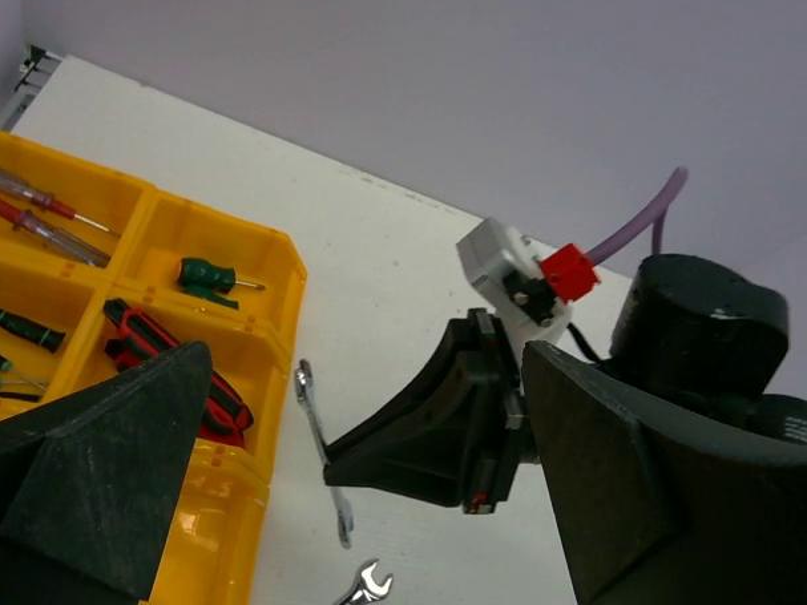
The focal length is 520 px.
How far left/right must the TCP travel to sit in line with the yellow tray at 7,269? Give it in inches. 11.1in to the left
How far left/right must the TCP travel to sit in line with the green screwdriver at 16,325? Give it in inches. 11.6in to the left
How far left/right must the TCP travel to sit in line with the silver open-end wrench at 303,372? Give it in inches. 3.1in to the left
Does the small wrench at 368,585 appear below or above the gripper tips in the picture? below
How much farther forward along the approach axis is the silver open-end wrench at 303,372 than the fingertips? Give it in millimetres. 198mm
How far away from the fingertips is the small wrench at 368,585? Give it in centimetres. 40.1cm
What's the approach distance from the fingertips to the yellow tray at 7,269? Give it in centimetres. 18.1cm
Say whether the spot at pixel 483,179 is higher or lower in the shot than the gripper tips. higher
